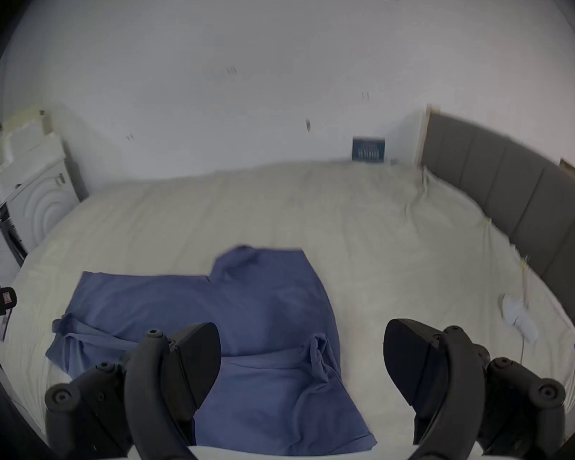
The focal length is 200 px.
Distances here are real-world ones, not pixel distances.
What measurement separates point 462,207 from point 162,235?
3.078 ft

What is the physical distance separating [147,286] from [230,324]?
0.718ft

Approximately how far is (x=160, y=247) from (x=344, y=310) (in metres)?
0.469

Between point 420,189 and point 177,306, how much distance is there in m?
0.805

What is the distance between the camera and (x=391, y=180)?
705mm

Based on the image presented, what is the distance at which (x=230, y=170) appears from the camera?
3.029ft

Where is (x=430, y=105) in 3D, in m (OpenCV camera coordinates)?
(0.695, -0.625, 0.711)

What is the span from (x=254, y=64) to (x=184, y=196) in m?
0.637

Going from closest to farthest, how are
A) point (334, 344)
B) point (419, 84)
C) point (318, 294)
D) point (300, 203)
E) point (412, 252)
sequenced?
point (334, 344), point (318, 294), point (412, 252), point (300, 203), point (419, 84)

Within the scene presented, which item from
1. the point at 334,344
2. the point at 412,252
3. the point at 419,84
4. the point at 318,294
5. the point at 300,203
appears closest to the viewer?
the point at 334,344

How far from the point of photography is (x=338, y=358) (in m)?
0.252

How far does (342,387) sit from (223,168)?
1009mm

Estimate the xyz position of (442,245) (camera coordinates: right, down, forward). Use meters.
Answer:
(0.385, 0.039, 0.409)

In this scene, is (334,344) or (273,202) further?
(273,202)

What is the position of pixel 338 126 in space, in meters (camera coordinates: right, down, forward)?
(0.233, -0.492, 0.862)

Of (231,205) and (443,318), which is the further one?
(231,205)

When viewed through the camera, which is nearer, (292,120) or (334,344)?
(334,344)

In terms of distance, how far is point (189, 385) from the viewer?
0.063 metres

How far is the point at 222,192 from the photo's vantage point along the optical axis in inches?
28.10

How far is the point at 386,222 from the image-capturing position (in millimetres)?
500

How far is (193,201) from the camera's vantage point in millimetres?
673

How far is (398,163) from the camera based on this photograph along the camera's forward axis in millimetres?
898

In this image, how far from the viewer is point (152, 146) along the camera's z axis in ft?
2.905
